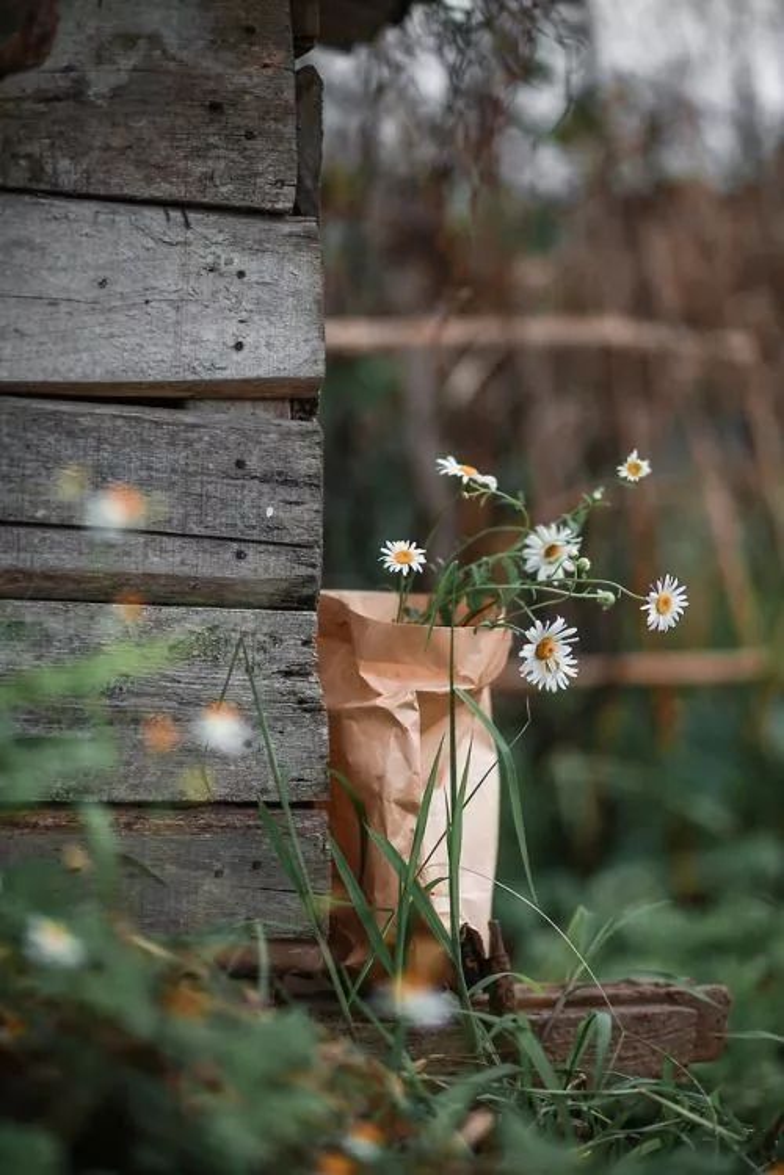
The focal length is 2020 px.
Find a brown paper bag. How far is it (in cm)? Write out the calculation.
Position in the image: (406, 749)
Edge pixels: (391, 592), (447, 925)
Size in the image = √((447 - 391)² + (925 - 592)²) = 338 px
Real size ≈ 27.4 cm
Distance from the camera = focal length × real size / size in the image = 2020 × 27.4 / 338 = 163.8 cm
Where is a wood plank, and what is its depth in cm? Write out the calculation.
Position in the image: (562, 1017)
Edge pixels: (246, 961), (726, 1022)
Size in the image = √((726 - 246)² + (1022 - 961)²) = 484 px
Real size ≈ 40.8 cm
Distance from the camera = focal length × real size / size in the image = 2020 × 40.8 / 484 = 170.3 cm
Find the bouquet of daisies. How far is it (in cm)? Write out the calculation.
Position in the image: (524, 578)
Edge pixels: (380, 560), (684, 594)
Size in the image = √((684 - 380)² + (594 - 560)²) = 306 px
Real size ≈ 24.8 cm
Distance from the camera = focal length × real size / size in the image = 2020 × 24.8 / 306 = 163.7 cm
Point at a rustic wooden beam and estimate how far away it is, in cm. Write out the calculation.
Position in the image: (540, 336)
Edge pixels: (326, 329), (756, 345)
Size in the image = √((756 - 326)² + (345 - 329)²) = 430 px
Real size ≈ 71.9 cm
Distance from the camera = focal length × real size / size in the image = 2020 × 71.9 / 430 = 337.8 cm
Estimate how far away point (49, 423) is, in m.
1.568
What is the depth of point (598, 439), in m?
3.532
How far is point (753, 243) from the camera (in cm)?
363.9
